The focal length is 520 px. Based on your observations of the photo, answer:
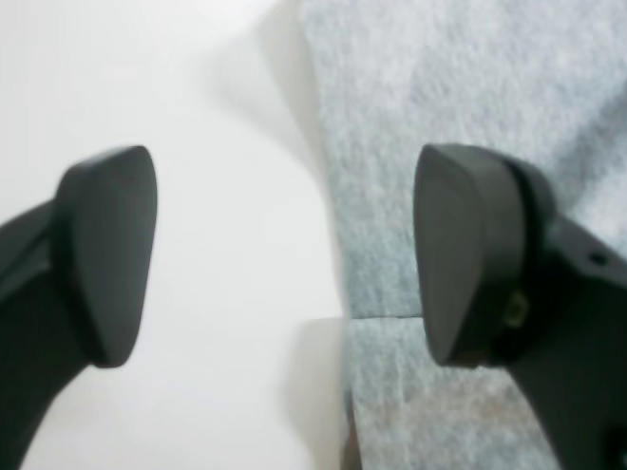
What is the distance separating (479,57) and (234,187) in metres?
0.12

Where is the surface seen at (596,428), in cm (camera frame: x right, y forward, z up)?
(4.0, 7.5, -2.7)

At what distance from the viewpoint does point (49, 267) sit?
7.7 centimetres

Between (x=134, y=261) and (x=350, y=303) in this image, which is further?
(x=350, y=303)

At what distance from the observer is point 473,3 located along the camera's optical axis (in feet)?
0.69

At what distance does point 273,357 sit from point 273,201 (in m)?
0.07

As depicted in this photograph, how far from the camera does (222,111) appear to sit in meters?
0.23

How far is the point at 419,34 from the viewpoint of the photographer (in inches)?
8.43

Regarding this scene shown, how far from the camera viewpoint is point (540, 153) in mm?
211

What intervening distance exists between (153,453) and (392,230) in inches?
6.04

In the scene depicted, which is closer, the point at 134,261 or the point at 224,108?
the point at 134,261

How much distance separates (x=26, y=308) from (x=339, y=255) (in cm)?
16.1

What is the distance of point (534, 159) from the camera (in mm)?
212

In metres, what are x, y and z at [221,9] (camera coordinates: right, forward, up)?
(-0.042, 0.227, 0.102)

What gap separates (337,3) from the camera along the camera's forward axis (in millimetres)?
218

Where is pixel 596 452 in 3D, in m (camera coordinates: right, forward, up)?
(0.040, 0.075, -0.030)

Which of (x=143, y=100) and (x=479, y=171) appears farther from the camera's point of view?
(x=143, y=100)

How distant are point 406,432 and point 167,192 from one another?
149mm

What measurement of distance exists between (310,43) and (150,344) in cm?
15.6

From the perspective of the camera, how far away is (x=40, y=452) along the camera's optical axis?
257 mm

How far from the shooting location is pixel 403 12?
8.43 inches
